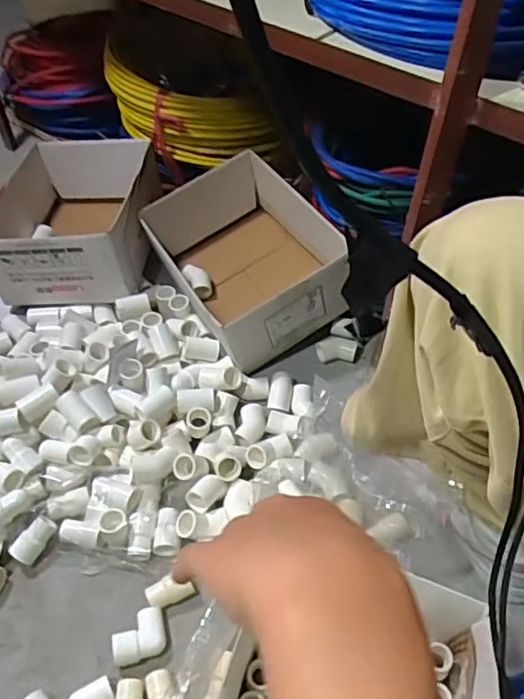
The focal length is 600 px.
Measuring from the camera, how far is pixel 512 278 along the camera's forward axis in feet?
1.189

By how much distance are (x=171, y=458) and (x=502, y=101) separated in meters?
0.531

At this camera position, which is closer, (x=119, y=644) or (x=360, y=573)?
(x=360, y=573)

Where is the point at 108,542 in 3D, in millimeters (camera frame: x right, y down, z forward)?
(-177, 222, 694)

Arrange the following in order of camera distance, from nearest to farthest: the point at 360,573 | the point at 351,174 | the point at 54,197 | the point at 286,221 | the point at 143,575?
1. the point at 360,573
2. the point at 143,575
3. the point at 351,174
4. the point at 286,221
5. the point at 54,197

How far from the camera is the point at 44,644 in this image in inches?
25.06

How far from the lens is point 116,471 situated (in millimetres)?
745

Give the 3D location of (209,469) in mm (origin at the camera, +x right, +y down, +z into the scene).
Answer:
(-66, 150, 753)

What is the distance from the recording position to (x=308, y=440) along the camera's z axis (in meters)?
0.760

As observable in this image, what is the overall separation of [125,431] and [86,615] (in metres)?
0.221

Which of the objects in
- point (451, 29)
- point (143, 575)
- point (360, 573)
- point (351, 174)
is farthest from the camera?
point (351, 174)

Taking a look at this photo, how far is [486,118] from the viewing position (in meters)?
0.563

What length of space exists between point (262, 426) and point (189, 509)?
0.155 meters

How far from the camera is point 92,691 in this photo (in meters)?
0.591

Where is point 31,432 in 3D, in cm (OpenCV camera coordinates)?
(-28.9, 10.3, 75.8)

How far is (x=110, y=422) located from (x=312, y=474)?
0.264 metres

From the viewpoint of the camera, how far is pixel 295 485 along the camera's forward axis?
2.393 feet

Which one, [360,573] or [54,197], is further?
[54,197]

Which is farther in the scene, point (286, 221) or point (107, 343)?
point (286, 221)

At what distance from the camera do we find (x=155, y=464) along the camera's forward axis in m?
0.727

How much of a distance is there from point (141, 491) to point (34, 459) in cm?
13.9

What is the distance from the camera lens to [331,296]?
2.753 ft

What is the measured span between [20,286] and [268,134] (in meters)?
0.495
